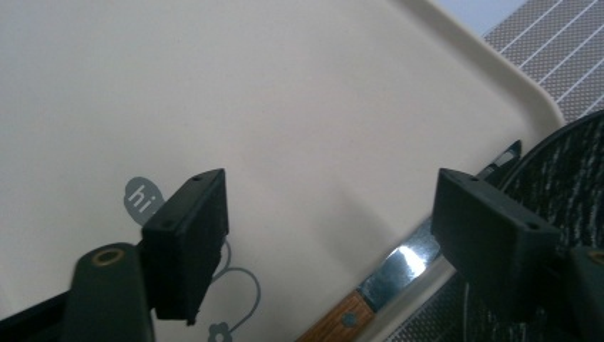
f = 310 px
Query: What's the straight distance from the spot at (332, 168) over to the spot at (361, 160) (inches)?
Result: Around 0.6in, point to point.
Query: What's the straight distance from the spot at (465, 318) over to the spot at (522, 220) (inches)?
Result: Around 2.4in, point to point.
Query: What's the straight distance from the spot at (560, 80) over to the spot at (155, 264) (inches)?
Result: Around 8.0in, point to point.
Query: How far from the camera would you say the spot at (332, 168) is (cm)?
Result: The spot at (332, 168) sits about 15.6cm away.
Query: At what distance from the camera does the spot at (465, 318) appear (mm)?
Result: Roughly 111mm.
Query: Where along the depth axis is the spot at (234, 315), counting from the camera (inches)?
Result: Its depth is about 5.5in.
